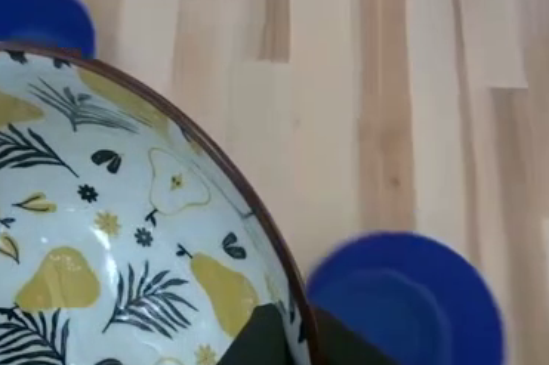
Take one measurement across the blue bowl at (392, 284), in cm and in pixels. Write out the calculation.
Actual size ~ 11.1 cm
Opposite edges: (340, 247), (501, 362)
Size in the image = sqrt((501 - 340)**2 + (362 - 247)**2) = 198 px
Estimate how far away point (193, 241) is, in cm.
12.7
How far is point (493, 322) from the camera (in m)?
0.274
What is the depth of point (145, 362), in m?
0.146
